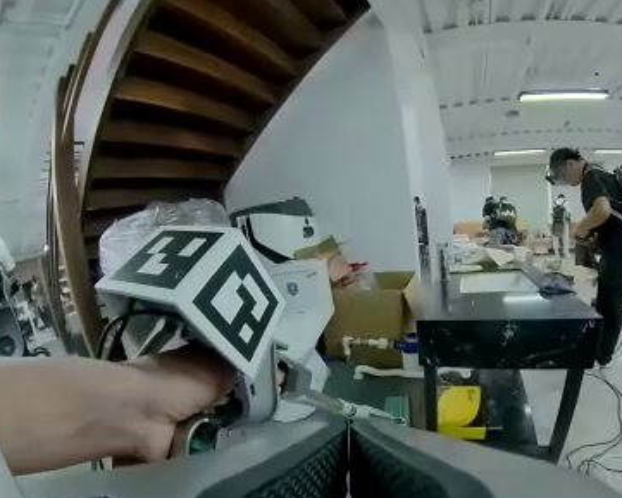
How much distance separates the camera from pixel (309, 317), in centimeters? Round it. 132
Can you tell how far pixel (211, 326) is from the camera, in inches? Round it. 5
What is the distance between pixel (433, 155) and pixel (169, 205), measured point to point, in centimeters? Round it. 257
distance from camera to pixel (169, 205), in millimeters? 1203
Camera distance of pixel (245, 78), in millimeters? 1895
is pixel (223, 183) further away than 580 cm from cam no
